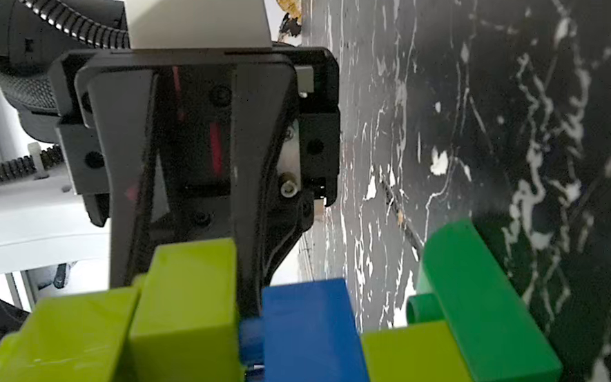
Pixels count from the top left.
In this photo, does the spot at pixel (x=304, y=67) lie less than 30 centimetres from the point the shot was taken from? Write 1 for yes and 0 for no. 1
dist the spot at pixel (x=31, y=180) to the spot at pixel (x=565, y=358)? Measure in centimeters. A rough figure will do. 28
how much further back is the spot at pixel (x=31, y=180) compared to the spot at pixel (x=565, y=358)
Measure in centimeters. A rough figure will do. 20
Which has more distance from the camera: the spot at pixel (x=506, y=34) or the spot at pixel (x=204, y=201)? spot at pixel (x=204, y=201)
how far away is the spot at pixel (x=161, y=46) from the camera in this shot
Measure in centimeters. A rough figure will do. 16
